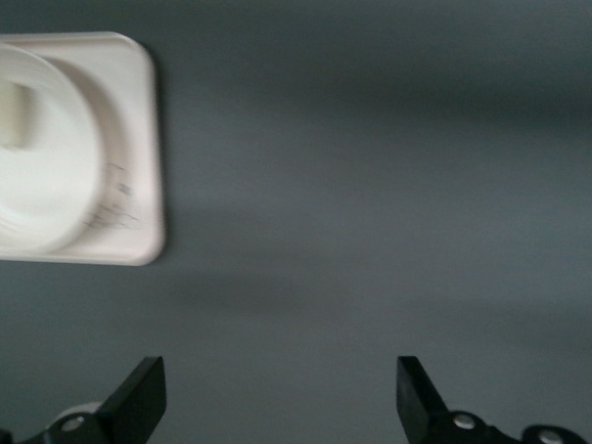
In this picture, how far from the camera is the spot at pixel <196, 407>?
Depth: 43.8cm.
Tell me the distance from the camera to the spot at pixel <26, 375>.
Roughly 46.2cm.
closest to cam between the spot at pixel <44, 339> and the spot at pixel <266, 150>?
The spot at pixel <266, 150> is nearer.
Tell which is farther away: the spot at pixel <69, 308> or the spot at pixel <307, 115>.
That's the spot at pixel <69, 308>.
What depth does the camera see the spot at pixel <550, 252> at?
35.8cm.
